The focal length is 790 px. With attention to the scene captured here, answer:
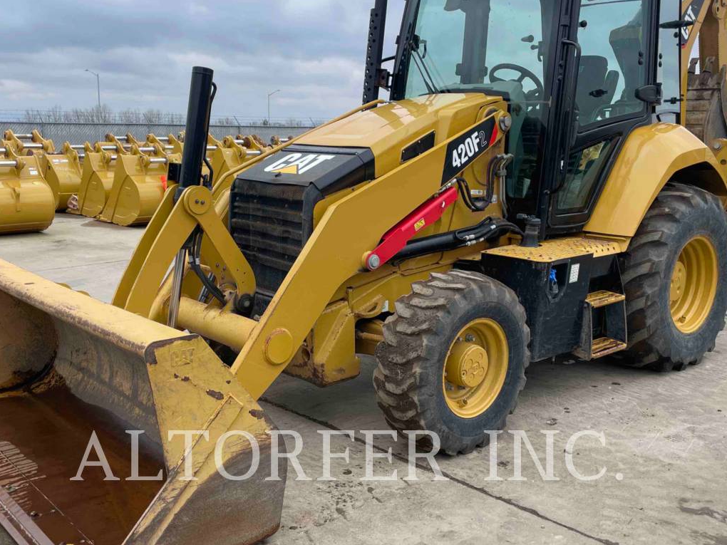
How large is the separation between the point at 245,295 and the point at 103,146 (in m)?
11.9

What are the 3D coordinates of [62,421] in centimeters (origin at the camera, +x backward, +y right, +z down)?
(-405, -157, 78)

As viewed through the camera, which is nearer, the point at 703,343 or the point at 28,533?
the point at 28,533

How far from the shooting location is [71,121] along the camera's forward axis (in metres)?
30.6

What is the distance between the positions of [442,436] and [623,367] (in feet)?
7.29

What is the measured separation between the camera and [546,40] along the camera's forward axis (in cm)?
466

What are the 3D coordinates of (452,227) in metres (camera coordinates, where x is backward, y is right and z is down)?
(-4.52, 0.51, -0.26)

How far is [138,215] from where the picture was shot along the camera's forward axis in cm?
1325

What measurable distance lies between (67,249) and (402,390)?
8595 millimetres

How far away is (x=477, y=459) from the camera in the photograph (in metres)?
4.00

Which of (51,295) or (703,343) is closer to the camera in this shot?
(51,295)

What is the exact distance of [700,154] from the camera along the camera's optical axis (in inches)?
214

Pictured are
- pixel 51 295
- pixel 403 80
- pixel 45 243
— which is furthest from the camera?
pixel 45 243

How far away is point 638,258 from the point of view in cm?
507

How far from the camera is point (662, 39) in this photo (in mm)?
5426

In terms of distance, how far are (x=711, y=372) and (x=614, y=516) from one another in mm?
2420

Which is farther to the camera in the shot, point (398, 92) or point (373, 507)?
point (398, 92)

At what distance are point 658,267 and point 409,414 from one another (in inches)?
84.9

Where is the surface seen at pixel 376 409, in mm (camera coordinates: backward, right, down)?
(-4701, 76, 817)

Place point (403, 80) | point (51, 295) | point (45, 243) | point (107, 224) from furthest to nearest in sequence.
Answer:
point (107, 224) > point (45, 243) > point (403, 80) > point (51, 295)

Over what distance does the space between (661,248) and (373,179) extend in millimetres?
2068

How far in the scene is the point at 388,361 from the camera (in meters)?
3.74

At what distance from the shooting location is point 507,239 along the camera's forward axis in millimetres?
4873
